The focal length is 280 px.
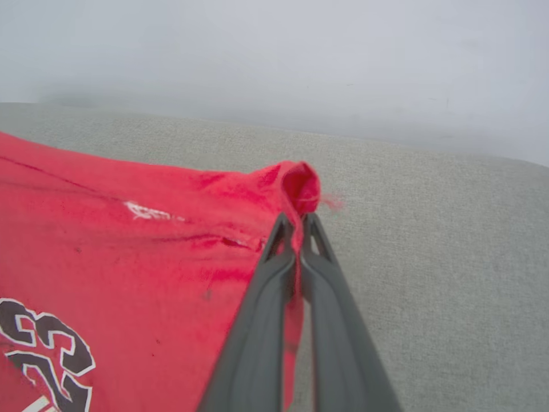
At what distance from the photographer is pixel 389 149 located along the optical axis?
36.6 cm

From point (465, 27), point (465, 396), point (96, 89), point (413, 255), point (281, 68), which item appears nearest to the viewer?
point (465, 396)

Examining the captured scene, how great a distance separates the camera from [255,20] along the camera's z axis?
0.421 metres

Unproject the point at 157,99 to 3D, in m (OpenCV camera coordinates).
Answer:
(-0.253, -0.232, 0.617)

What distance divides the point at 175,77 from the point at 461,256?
56.4 centimetres

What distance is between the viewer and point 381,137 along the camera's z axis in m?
0.545

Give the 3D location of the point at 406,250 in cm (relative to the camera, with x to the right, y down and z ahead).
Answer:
(13.7, 4.6, 28.0)

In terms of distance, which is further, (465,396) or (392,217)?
(392,217)

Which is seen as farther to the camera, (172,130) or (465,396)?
(172,130)

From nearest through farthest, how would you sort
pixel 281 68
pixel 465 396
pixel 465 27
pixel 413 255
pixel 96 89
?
pixel 465 396 → pixel 413 255 → pixel 465 27 → pixel 281 68 → pixel 96 89

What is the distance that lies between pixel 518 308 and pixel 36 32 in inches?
34.69

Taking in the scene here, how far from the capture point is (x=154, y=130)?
0.426 metres

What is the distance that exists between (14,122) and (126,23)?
9.99 inches

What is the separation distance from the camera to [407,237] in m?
0.287

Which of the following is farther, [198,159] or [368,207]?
[198,159]

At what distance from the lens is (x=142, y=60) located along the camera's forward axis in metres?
0.540

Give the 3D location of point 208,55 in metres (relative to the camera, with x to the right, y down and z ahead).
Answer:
(-0.116, -0.265, 0.494)

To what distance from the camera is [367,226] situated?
0.977 feet

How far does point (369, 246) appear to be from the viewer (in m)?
0.285

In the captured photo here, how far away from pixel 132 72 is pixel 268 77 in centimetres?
28.7

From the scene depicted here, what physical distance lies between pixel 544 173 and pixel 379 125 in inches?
10.61

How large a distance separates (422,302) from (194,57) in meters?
0.521

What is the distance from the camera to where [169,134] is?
0.417 m
